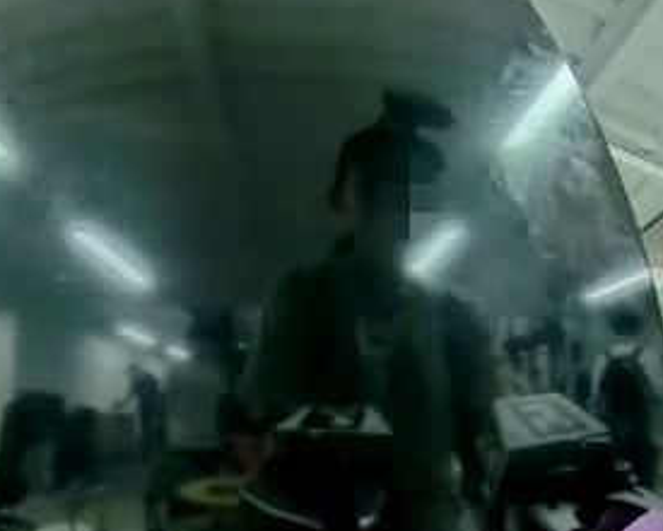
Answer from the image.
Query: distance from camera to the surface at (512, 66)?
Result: about 11.4 inches
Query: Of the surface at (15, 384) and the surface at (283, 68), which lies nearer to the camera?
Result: the surface at (15, 384)
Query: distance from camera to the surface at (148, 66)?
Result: about 10.1 inches
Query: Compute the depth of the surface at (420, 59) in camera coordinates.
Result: about 11.0 inches
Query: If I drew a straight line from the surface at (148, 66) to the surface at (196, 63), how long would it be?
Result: about 1.4 inches
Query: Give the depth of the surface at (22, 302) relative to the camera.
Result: about 6.6 inches
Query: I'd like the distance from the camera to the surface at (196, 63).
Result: about 10.1 inches
